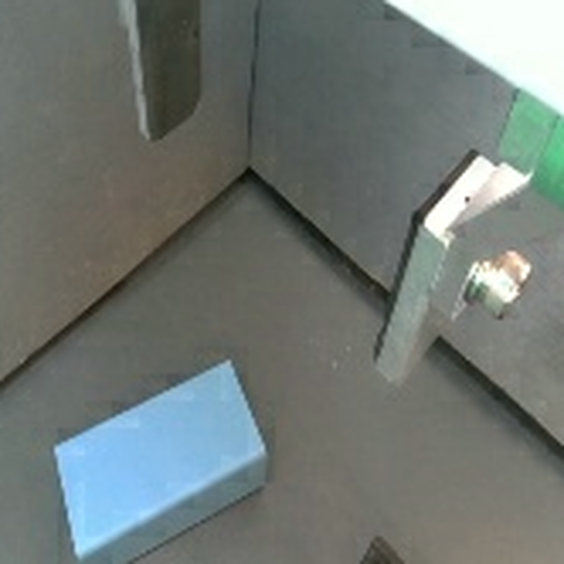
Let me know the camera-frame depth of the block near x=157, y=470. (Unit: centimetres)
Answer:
The depth is 26.1 cm.
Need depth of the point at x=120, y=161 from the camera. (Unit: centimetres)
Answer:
About 35.0 cm from the camera.
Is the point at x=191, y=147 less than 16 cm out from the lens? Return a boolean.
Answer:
False
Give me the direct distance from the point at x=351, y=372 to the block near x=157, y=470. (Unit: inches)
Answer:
The distance is about 5.3 in.
